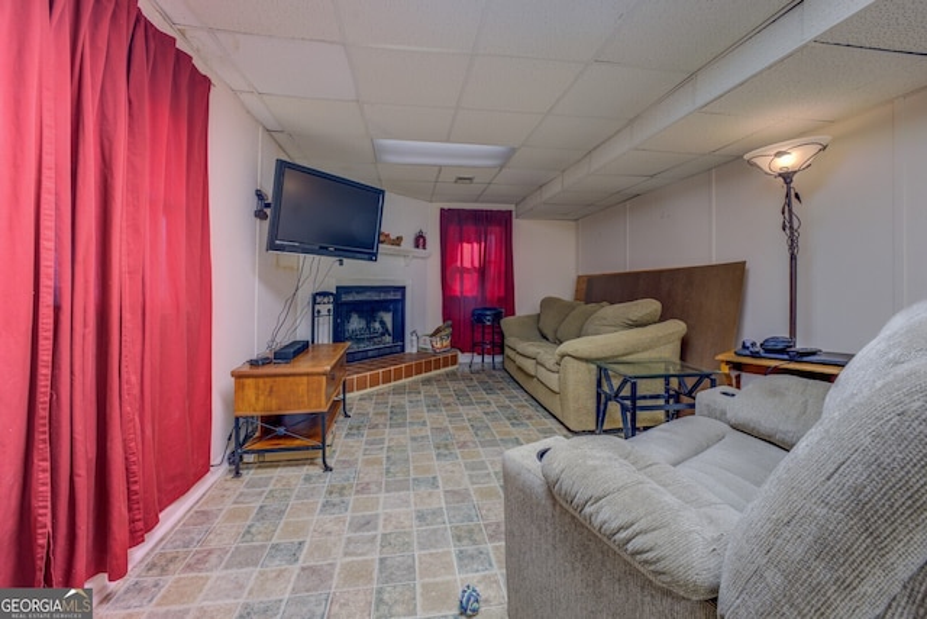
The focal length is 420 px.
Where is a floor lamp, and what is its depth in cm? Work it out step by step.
Pixel: (787, 171)
Edge pixels: (788, 141), (793, 344)
Size in pixels = sqrt((793 - 788)^2 + (344 - 141)^2) = 203 px
True size ≈ 110.0 cm
Distance = focal length * true size / size in pixels = 420 * 110.0 / 203 = 227.6 cm
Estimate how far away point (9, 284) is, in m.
1.242
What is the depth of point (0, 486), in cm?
123.8
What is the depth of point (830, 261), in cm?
238.7
